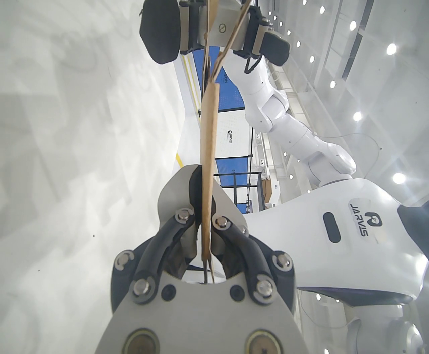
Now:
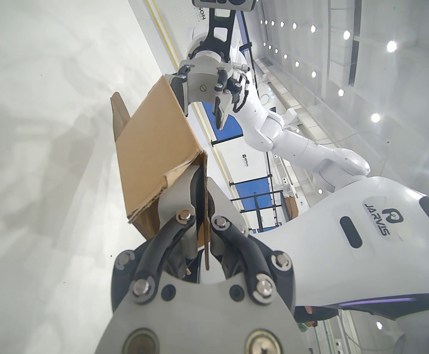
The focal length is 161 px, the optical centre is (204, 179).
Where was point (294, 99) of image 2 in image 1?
[288, 81]
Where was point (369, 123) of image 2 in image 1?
[351, 121]
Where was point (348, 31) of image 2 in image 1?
[355, 22]
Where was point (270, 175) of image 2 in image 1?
[250, 155]
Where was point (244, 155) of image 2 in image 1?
[229, 131]
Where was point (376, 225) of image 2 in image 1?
[357, 225]
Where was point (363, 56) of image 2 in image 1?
[362, 52]
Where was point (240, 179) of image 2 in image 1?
[222, 155]
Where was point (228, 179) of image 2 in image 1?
hidden
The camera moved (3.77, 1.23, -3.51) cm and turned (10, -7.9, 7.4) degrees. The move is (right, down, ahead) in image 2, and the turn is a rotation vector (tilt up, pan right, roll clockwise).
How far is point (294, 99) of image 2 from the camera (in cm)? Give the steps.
Match in image 1: (288, 81)
Lens distortion: too large to triangulate
Estimated depth ~ 558.2 cm
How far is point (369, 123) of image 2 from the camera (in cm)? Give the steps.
Match in image 1: (351, 121)
Lens distortion: too large to triangulate
Estimated depth ~ 344.4 cm
